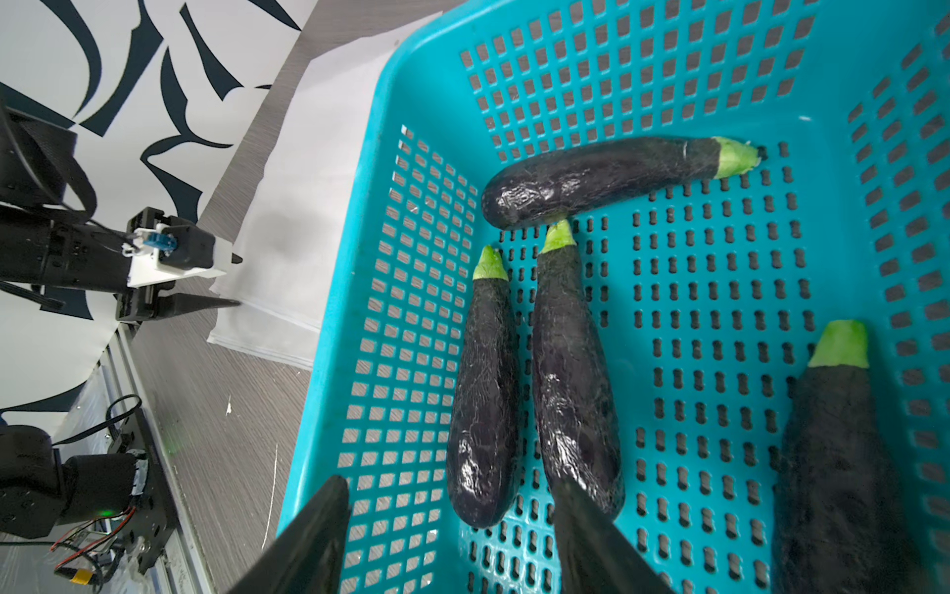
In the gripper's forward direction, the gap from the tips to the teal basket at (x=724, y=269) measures 4.2 in.
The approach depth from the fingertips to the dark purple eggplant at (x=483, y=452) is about 2.4 in.
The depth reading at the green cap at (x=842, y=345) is 5.5 in.
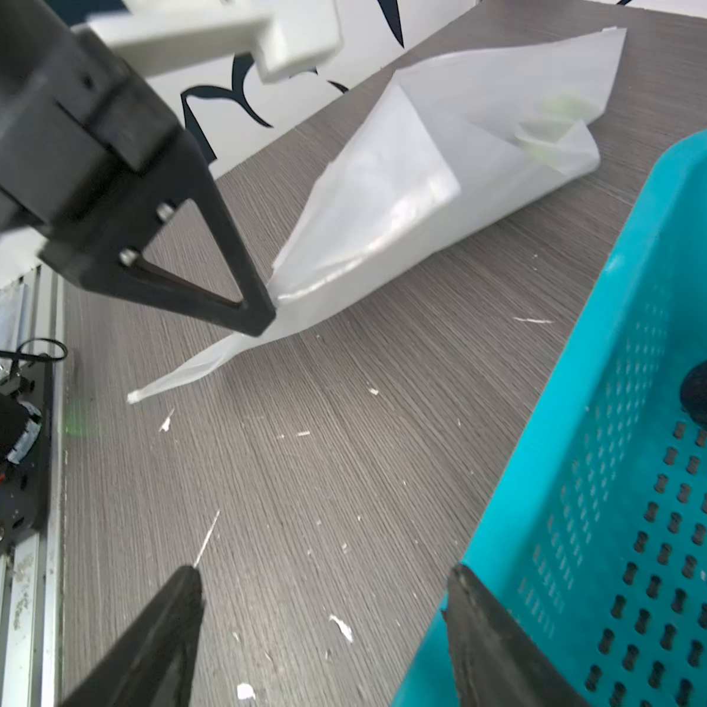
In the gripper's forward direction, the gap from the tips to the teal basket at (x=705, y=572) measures 2.1 in.
